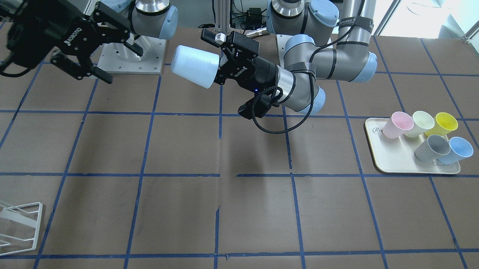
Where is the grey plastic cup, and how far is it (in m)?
(431, 149), 0.858 m
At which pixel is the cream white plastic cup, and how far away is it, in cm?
(423, 121), 93.1 cm
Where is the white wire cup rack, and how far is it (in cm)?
(29, 215), 75.6 cm
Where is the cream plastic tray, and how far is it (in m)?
(396, 155), 0.914 m
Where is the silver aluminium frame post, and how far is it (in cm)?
(222, 13), 110.9 cm
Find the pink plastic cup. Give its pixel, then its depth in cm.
(399, 123), 93.5 cm
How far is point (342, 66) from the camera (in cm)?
62.7
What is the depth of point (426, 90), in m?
1.076
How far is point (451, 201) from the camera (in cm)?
84.3
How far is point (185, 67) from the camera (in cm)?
52.5
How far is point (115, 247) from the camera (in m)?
0.729
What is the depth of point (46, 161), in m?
0.843
